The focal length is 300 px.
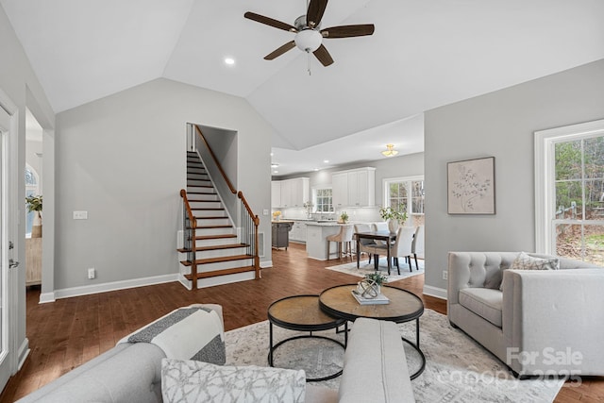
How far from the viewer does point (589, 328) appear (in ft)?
6.97

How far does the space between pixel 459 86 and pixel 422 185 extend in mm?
4074

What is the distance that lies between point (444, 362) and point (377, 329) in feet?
4.91

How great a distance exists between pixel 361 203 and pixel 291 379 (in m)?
8.01

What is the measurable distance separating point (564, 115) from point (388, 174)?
5.19m

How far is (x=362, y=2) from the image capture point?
3236 mm

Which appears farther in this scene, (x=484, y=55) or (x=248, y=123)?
(x=248, y=123)

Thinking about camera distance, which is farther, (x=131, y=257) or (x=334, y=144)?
(x=334, y=144)

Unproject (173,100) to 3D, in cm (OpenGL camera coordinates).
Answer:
(-219, 171, -508)

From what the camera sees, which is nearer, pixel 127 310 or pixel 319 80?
pixel 127 310

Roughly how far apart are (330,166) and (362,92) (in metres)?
5.50

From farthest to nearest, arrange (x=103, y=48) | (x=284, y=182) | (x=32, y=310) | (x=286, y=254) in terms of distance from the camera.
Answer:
(x=284, y=182)
(x=286, y=254)
(x=32, y=310)
(x=103, y=48)

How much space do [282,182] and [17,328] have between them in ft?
33.0

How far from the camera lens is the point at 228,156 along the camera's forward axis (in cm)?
613

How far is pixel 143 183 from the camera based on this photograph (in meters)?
4.81

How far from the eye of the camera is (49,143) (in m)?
4.01

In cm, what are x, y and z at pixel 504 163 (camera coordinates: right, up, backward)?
(234, 44, -346)

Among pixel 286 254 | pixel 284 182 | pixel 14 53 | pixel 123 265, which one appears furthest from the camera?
pixel 284 182

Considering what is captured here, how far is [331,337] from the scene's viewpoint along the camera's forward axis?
2834mm

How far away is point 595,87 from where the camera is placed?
2818 mm

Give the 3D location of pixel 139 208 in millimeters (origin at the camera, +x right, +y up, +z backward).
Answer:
(-2592, -105, -4766)

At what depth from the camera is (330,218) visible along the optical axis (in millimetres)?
9953

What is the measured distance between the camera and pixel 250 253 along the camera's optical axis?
17.8 ft
